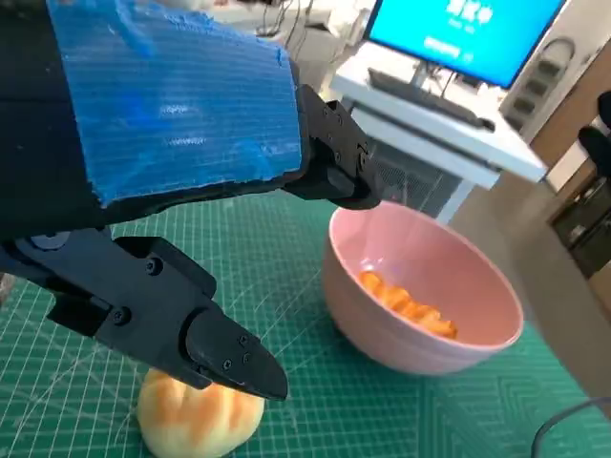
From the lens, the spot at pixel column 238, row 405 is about 0.222 m away.
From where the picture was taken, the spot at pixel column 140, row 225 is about 0.379 m away.
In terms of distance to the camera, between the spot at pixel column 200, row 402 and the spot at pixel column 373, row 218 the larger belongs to the spot at pixel column 373, row 218.
